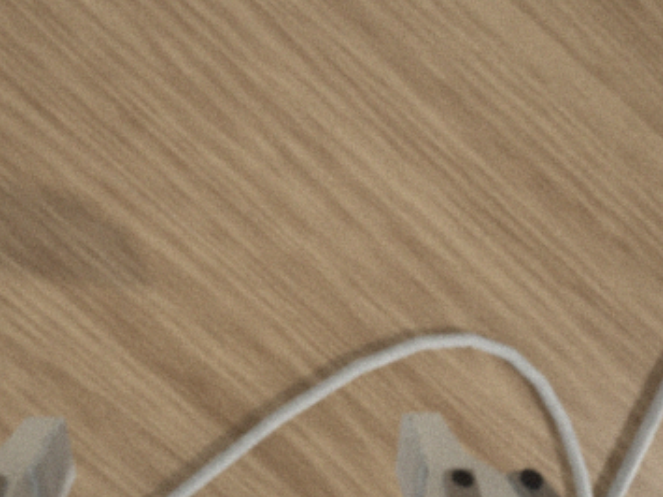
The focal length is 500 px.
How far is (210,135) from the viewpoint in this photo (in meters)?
0.201

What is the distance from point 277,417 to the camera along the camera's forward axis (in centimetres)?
19.7

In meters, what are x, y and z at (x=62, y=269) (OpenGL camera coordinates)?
(-0.107, -0.009, -0.189)

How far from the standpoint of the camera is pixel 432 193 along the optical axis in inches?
8.50

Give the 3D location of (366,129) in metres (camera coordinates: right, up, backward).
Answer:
(0.014, 0.049, -0.212)

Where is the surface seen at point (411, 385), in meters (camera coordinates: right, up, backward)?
(0.033, -0.057, -0.213)

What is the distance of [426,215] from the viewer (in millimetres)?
215

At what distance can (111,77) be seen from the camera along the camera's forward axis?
194 mm

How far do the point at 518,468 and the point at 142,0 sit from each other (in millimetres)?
248

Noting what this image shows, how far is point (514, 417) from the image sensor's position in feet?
0.721

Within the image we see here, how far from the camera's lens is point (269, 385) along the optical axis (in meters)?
0.202

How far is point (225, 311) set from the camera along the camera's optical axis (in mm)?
200

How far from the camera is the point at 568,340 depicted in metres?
0.225
